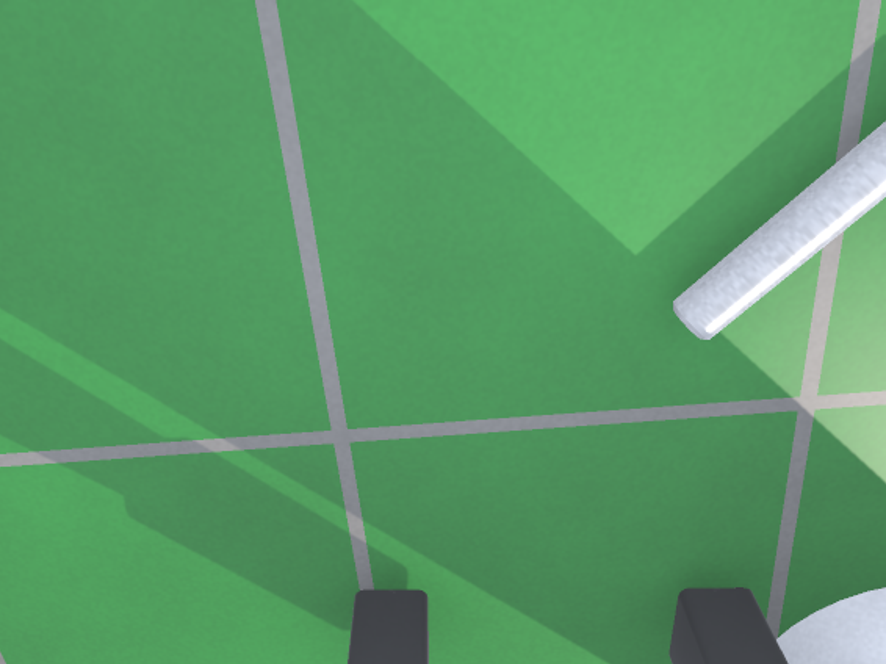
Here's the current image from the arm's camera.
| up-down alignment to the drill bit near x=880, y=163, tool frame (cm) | up: 6.6 |
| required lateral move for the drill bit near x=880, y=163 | right |
